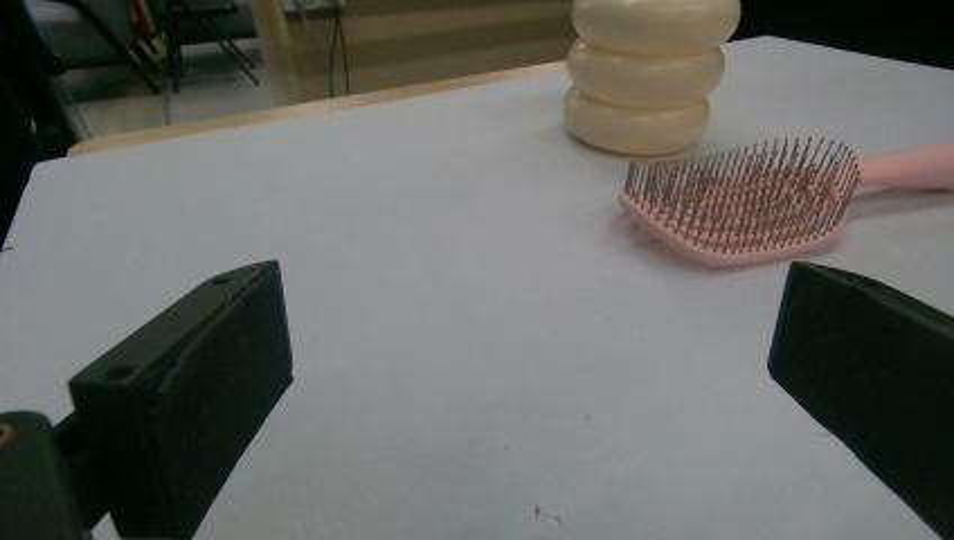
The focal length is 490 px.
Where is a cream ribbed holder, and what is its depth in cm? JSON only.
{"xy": [644, 59], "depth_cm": 29.6}
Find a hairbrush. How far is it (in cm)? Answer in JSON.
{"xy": [745, 205], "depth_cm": 25.0}
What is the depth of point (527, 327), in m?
0.199
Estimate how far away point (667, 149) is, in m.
0.328
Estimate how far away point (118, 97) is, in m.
2.729
